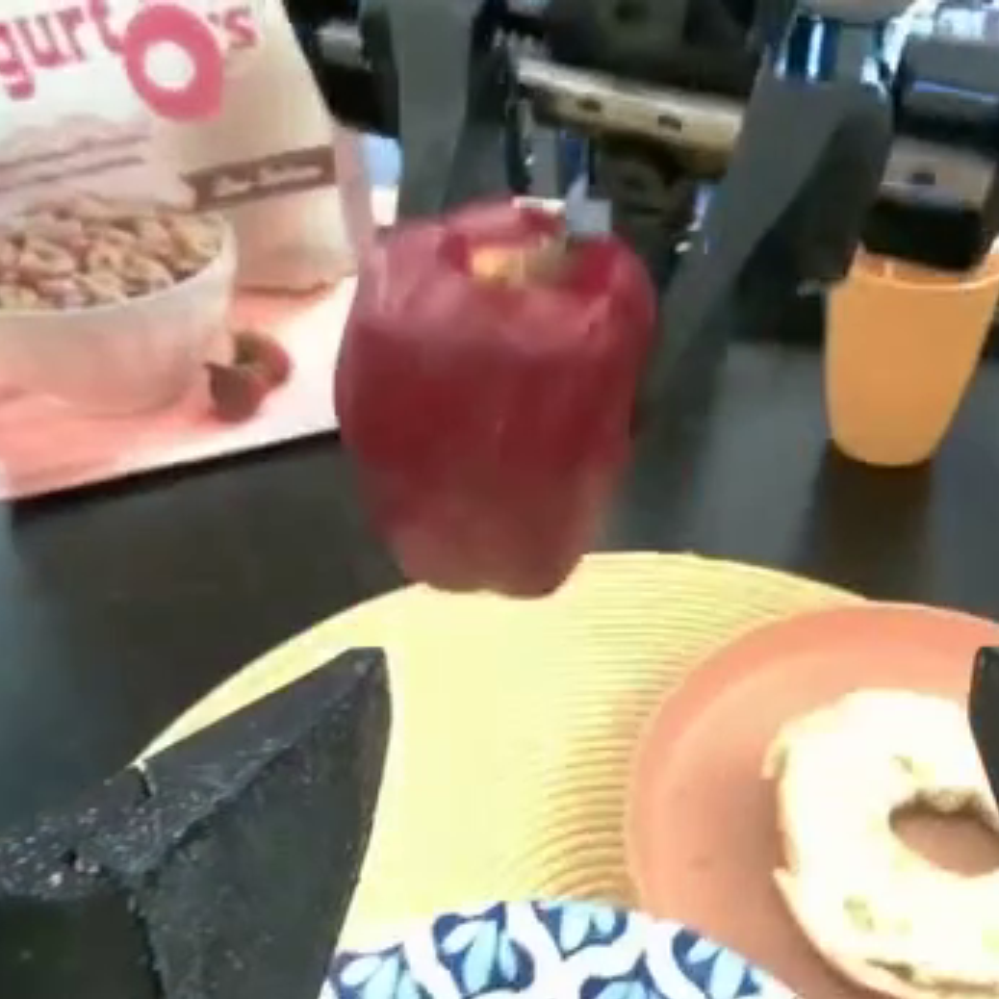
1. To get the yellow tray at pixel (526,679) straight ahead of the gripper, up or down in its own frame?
Down
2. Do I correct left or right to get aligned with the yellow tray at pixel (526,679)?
Left
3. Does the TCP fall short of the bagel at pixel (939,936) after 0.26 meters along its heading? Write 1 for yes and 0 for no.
0
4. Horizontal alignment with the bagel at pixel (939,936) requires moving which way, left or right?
Right
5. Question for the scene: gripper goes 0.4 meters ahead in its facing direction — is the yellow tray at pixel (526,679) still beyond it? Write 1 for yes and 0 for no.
0
